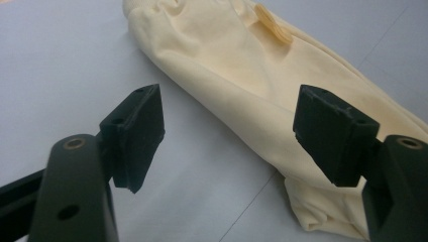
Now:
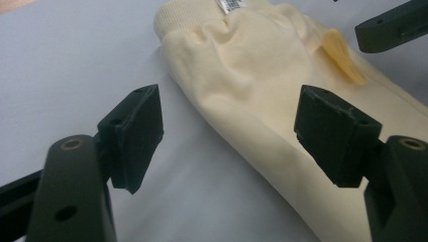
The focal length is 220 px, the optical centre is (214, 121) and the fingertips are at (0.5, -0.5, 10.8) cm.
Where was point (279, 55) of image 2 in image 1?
[218, 23]
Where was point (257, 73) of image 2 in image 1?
[202, 36]
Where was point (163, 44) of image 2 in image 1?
[129, 20]
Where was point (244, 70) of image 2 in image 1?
[192, 34]
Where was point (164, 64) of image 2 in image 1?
[131, 37]
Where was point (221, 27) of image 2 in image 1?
[172, 3]
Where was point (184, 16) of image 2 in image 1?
out of view
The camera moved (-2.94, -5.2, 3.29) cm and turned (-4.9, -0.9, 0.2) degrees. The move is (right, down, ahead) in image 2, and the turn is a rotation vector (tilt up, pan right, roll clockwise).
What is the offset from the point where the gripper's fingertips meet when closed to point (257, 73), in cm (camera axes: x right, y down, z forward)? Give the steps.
Match in image 1: (202, 36)
Lens distortion: small
Corrected for the turn = (202, 36) rotated by (4.9, 0.9, -0.2) degrees = (205, 14)
Shift in y = 14 - 73 = -59 px
Pixels from centre = 14 - 121 = -107 px
Depth = (focal length * move down - pixels from centre * move ahead) / shift = (220 * (-5.2) - (-107) * 3.29) / (-59) = (-1144 - (-352.03)) / (-59) = -791.97 / (-59) = 13.4 cm
Right of the camera = (x - centre x) * depth / focal length = (257 - 214) * 13.4 / 220 = 2.6 cm
Down from the camera = (y - centre y) * depth / focal length = (73 - 121) * 13.4 / 220 = -2.9 cm
From the fingertips = (right, down, depth) - fingertips = (2.6, -2.9, 13.4) - (0.5, -0.5, 10.8) = (2.1, -2.4, 2.6) cm
Would closing now pinch that exact spot? no
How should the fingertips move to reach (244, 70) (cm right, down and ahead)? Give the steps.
Match in image 1: (192, 34)
Lens distortion: small
Corrected for the turn = (192, 34) rotated by (4.9, 0.9, -0.2) degrees = (194, 12)
Shift in y = 12 - 70 = -58 px
Pixels from centre = 12 - 121 = -109 px
Depth = (focal length * move down - pixels from centre * move ahead) / shift = (220 * (-5.2) - (-109) * 3.29) / (-58) = (-1144 - (-358.61)) / (-58) = -785.39 / (-58) = 13.5 cm
Right of the camera = (x - centre x) * depth / focal length = (244 - 214) * 13.5 / 220 = 1.8 cm
Down from the camera = (y - centre y) * depth / focal length = (70 - 121) * 13.5 / 220 = -3.1 cm
From the fingertips = (right, down, depth) - fingertips = (1.8, -3.1, 13.5) - (0.5, -0.5, 10.8) = (1.3, -2.6, 2.7) cm
Would closing now pinch that exact spot? no
